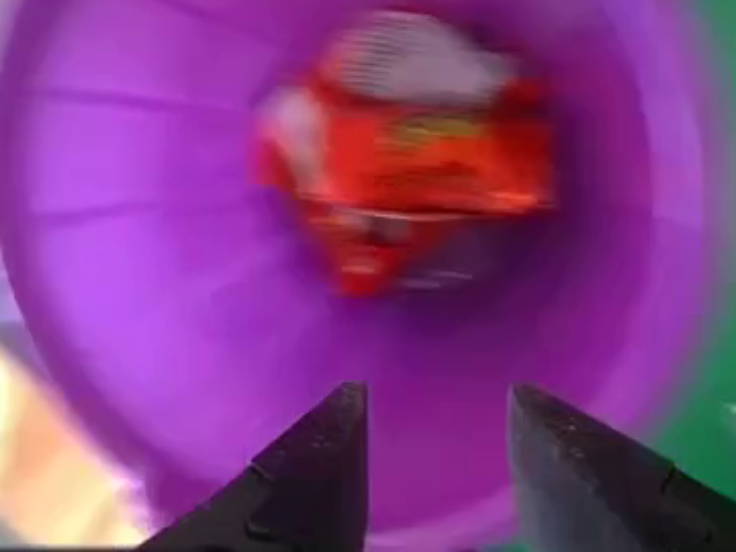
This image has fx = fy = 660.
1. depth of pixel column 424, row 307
257 millimeters
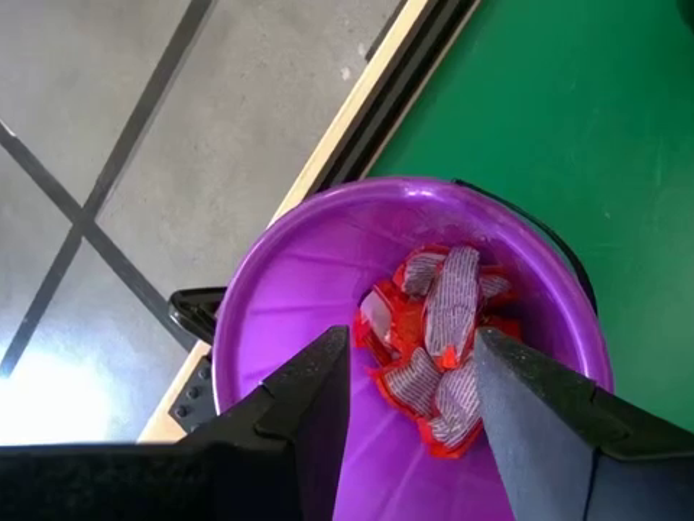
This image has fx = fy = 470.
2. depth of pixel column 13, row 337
1865 millimeters
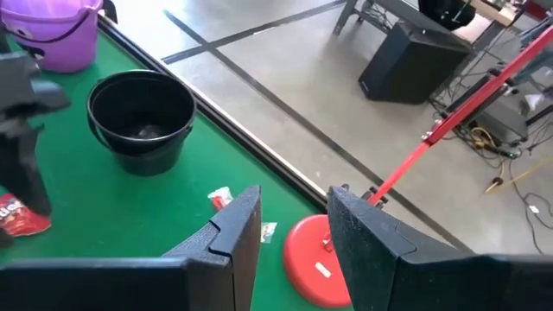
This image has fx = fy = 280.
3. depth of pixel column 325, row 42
2683 millimeters
